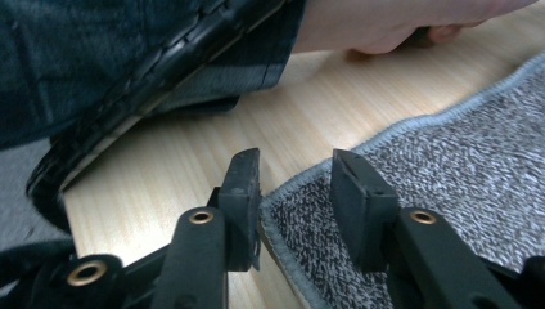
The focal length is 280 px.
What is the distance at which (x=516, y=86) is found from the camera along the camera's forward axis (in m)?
0.14

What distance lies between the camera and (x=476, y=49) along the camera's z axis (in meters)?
0.16

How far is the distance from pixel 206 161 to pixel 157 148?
0.077 ft

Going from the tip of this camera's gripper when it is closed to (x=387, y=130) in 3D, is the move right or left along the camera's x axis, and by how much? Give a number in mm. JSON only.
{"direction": "right", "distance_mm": 45}

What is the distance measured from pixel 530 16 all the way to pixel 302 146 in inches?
6.82

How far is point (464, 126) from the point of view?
0.13 m

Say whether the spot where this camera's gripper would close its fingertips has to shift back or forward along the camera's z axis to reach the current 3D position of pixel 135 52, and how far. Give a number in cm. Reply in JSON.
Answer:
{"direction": "back", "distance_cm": 2.1}

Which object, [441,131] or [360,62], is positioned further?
[360,62]

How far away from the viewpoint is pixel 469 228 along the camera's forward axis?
0.355 feet

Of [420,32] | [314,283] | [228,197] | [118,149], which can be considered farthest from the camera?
[420,32]

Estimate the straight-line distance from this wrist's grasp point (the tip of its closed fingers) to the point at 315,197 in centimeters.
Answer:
1.4

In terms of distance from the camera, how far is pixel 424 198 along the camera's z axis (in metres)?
0.11

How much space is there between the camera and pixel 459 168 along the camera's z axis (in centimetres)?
12.1

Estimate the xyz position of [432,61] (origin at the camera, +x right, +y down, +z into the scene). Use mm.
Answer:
(88, -51, 153)

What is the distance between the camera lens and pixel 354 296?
0.311 feet

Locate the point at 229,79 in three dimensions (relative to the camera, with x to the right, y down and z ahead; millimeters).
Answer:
(-16, -28, 104)

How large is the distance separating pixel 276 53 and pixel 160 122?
66 mm

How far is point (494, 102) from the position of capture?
139mm

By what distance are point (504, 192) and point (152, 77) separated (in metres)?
0.14

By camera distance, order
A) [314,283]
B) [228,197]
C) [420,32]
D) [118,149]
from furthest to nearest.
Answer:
1. [420,32]
2. [118,149]
3. [314,283]
4. [228,197]

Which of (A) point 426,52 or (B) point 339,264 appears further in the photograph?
(A) point 426,52

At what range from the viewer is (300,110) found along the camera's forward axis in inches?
5.34

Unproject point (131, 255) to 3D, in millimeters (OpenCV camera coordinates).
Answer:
(-50, 36, 100)

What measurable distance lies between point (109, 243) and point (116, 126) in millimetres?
45

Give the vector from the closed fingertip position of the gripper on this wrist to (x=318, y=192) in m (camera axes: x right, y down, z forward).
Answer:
(0.010, 0.009, 0.003)

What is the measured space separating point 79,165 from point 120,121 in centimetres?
3.0

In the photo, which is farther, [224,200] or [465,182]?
[465,182]
